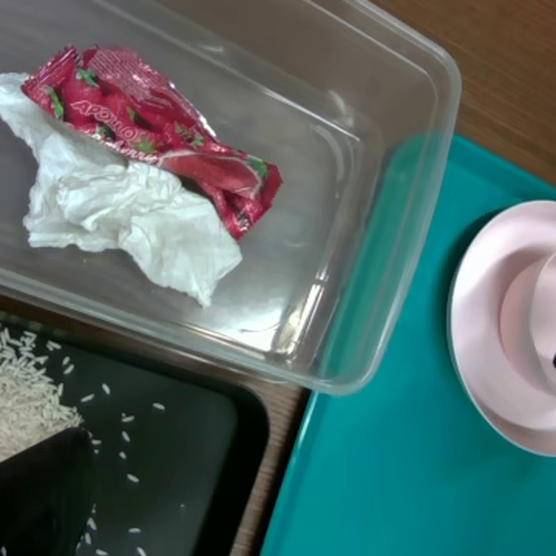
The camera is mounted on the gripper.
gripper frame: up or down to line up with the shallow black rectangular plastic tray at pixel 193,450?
Down
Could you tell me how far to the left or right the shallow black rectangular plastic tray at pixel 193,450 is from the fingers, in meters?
0.083 m to the left
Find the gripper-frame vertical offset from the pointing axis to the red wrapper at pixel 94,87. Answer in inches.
1.9 in up
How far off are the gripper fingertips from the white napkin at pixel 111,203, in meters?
Approx. 0.211 m
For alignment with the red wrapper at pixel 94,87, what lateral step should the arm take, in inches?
4.8 in to the left
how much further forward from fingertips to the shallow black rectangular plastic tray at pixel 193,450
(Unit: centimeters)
Approx. 14.7 cm
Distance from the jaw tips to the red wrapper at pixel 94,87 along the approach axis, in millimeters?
Approx. 198 mm
